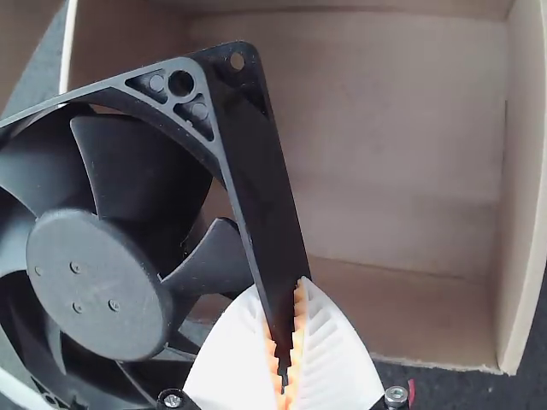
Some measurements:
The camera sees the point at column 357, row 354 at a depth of 11.2 cm.
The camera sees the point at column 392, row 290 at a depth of 19.5 cm.
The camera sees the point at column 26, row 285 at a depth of 15.9 cm.
